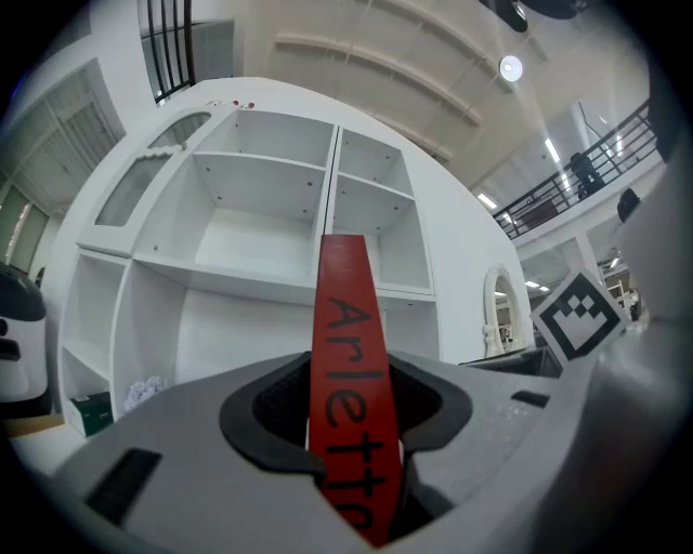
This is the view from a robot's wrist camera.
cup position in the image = no cup visible
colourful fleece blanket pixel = no colourful fleece blanket in this image
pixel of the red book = 349,358
